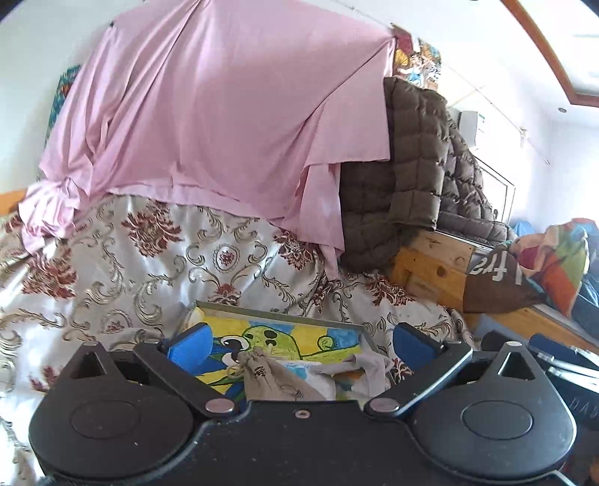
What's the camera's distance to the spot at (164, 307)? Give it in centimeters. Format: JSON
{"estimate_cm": 47.7}
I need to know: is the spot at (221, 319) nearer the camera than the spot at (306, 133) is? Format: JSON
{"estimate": true}
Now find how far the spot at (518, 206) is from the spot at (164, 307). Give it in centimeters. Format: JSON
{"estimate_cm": 254.3}
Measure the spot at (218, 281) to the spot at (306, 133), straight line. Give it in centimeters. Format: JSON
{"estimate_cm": 66.6}
